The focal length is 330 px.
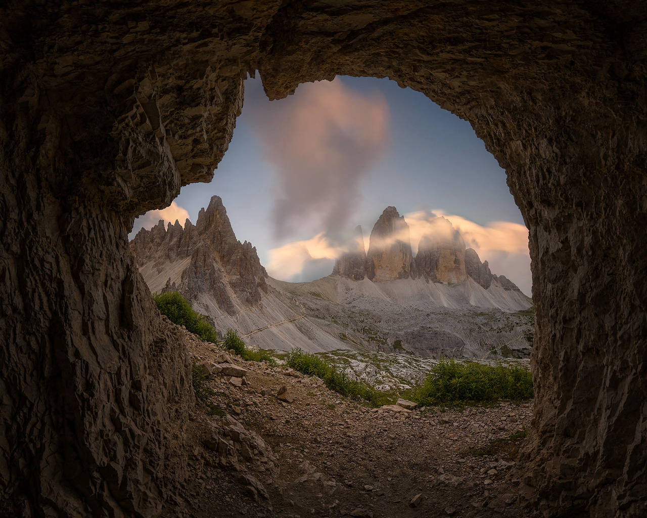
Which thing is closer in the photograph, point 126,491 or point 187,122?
point 126,491

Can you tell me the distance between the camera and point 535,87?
5281 millimetres

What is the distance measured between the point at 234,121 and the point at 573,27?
620 centimetres

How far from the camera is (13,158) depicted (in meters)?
4.41

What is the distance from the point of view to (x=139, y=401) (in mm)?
5371

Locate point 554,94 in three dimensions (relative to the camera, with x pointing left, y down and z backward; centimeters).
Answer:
(-362, -258, -510)

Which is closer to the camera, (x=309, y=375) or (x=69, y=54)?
(x=69, y=54)

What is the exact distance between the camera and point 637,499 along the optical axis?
12.6 feet

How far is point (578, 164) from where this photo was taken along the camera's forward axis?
16.2 ft

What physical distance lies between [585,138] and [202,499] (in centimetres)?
872

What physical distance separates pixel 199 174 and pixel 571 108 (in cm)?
723

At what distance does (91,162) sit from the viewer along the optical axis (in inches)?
195

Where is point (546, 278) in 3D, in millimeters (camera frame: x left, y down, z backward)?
(-3957, 346, -5777)

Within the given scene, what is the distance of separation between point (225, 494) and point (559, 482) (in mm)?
5670

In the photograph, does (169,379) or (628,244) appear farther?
(169,379)

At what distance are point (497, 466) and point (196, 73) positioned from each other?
9598 mm

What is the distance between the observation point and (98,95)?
16.1 ft

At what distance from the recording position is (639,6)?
4246 mm

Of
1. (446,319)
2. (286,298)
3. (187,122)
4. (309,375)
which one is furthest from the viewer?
(446,319)

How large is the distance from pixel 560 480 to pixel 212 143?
8871mm

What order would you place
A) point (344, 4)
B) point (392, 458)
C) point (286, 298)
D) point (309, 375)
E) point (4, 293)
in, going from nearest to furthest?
point (4, 293) → point (344, 4) → point (392, 458) → point (309, 375) → point (286, 298)

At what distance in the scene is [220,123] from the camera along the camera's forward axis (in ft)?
22.5

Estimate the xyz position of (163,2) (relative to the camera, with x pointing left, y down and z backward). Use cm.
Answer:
(205, -329, -417)
